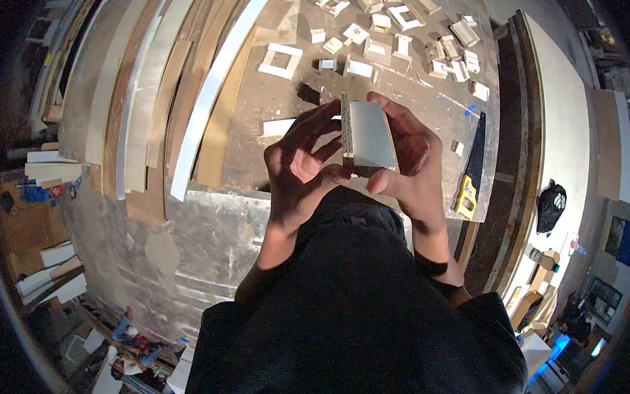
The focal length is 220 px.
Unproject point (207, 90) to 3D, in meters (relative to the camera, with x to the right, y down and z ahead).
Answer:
(-0.333, -0.326, 0.554)

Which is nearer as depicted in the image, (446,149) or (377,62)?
(377,62)

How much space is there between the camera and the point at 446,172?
24.98 inches

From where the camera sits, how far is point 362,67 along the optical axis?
1.879 ft

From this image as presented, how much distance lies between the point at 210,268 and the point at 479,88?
1.857 m

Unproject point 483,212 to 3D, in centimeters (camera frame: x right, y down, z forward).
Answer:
(65.0, 6.6, 65.8)

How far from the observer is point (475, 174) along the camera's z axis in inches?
24.60

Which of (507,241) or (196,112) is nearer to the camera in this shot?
(196,112)

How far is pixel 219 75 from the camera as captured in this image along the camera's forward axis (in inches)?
21.30

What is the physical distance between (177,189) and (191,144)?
158mm

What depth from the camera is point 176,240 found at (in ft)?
4.316

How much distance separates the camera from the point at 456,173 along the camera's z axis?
0.635 metres

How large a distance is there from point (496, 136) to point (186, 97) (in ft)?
3.685

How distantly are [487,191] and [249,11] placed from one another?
105.9cm

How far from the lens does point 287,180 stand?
230 mm

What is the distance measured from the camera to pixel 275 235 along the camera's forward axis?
10.22 inches

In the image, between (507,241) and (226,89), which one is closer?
(226,89)

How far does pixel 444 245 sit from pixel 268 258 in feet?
0.785

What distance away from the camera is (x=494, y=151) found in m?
0.604

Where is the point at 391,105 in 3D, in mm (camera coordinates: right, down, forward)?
(83, -98, 211)

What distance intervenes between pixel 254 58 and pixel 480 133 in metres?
0.826
